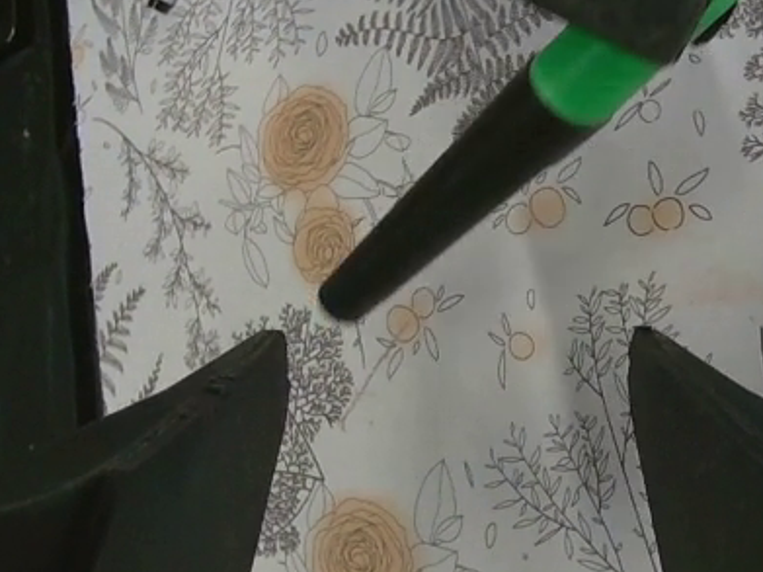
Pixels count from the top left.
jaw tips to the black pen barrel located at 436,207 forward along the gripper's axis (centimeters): 1.5
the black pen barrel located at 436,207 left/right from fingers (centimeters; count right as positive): -0.4
